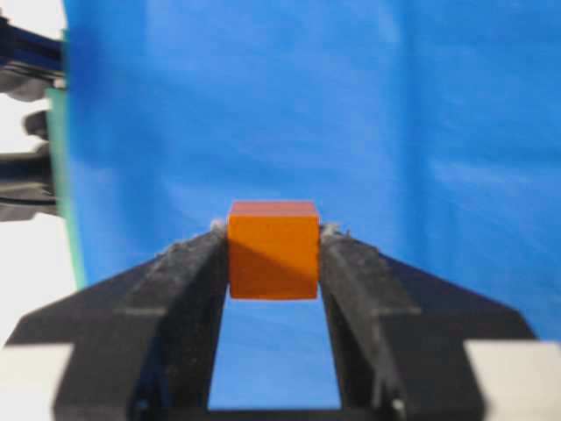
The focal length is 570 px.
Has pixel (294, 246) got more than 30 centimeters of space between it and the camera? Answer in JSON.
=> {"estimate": false}
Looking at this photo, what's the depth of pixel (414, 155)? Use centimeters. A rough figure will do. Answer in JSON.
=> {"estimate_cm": 37}
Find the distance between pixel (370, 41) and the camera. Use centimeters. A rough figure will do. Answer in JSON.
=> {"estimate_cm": 36}
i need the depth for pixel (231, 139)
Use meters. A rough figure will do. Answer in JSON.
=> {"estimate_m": 0.38}
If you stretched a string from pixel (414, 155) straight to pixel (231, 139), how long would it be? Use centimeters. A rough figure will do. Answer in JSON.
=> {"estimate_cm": 12}
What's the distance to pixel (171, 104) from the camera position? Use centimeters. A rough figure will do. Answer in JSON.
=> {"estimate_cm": 39}
